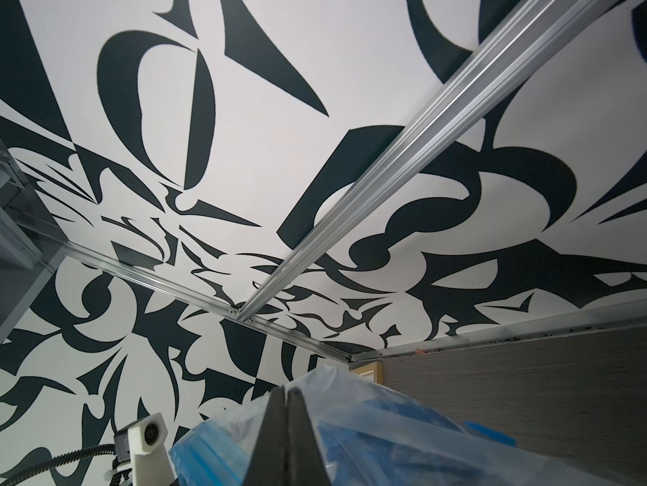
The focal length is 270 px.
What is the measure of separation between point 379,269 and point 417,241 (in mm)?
104

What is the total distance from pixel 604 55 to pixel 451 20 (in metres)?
0.113

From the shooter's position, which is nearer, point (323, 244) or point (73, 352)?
point (323, 244)

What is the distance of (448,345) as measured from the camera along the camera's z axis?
26.00 inches

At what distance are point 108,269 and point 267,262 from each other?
0.519m

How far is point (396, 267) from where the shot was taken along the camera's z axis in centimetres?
50.6

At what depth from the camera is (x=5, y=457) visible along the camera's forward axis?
0.491 m

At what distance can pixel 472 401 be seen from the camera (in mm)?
560

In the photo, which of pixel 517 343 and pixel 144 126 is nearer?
pixel 144 126

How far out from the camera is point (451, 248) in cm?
43.9

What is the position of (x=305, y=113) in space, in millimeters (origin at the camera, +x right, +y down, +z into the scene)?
(-20, -126, 285)

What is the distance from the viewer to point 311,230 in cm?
43.8

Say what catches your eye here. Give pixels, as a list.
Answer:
- bag (377, 425)

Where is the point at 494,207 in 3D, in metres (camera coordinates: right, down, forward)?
(0.206, -0.040, 0.363)

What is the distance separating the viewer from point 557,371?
470 millimetres

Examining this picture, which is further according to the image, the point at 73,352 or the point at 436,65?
the point at 73,352

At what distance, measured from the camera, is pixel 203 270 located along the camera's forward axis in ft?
2.110

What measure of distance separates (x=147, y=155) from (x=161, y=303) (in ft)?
1.799
